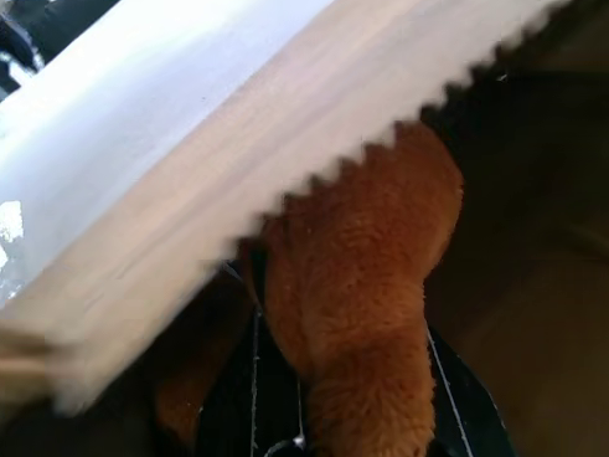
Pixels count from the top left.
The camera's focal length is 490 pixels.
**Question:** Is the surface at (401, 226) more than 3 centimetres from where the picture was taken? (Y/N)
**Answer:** Y

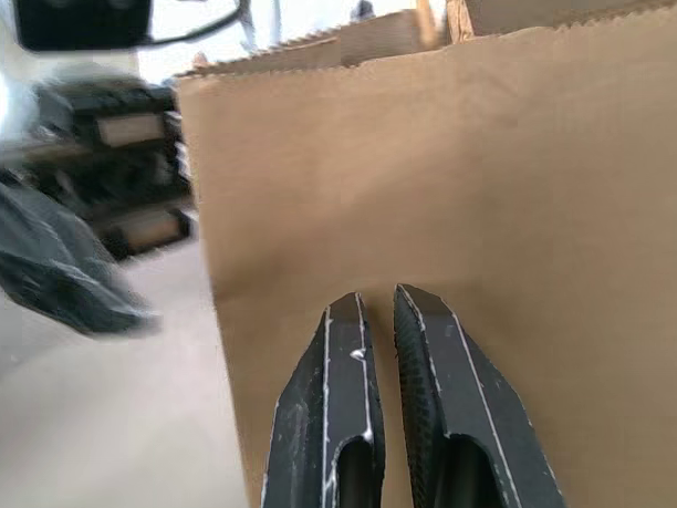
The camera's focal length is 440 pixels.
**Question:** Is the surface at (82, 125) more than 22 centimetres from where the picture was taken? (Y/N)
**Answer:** N

